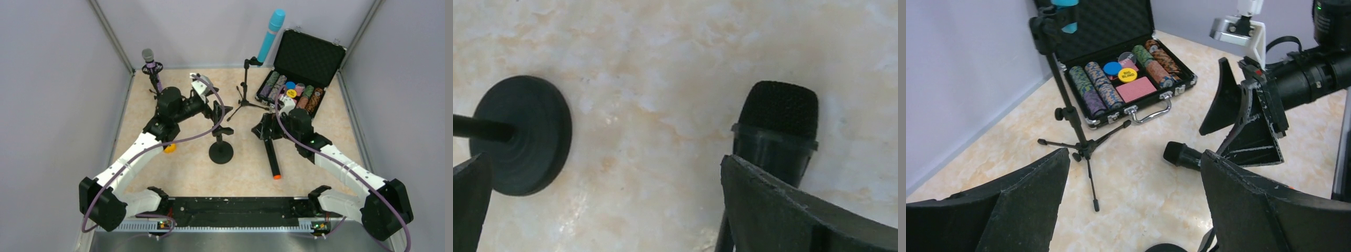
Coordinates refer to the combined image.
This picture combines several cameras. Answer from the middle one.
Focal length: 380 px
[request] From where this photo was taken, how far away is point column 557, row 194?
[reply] Approximately 318 millimetres.
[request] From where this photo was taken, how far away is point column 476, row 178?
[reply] Approximately 122 millimetres.
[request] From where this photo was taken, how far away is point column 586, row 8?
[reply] Approximately 331 millimetres.
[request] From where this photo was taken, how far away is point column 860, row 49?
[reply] Approximately 262 millimetres.
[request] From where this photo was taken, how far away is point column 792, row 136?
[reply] Approximately 226 millimetres.
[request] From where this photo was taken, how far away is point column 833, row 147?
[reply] Approximately 260 millimetres.
